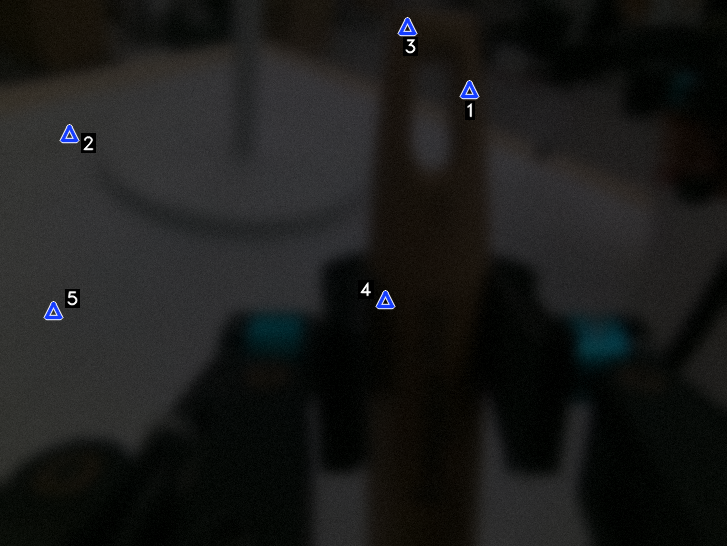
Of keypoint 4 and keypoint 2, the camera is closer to keypoint 4.
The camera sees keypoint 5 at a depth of 26.3 cm.
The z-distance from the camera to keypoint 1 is 7.6 cm.
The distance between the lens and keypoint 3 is 7.5 cm.
